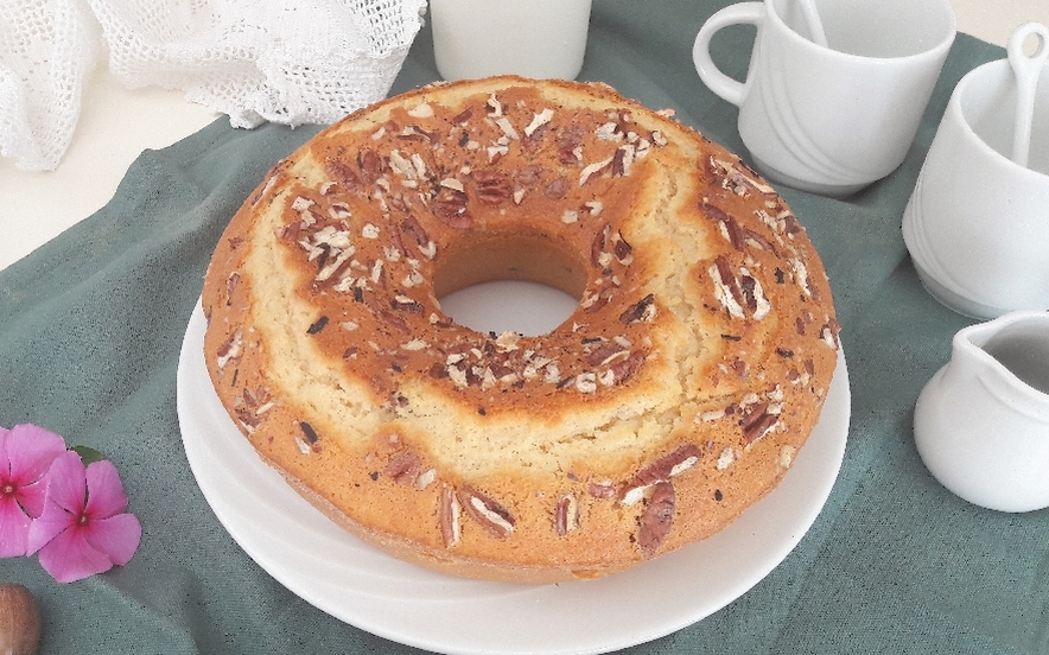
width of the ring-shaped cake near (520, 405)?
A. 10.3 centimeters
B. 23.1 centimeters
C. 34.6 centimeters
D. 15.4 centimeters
B
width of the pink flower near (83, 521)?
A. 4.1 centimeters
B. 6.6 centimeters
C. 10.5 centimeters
A
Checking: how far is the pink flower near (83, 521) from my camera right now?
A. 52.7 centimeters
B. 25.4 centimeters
A
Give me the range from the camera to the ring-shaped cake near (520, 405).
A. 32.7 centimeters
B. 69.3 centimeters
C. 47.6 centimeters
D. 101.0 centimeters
C
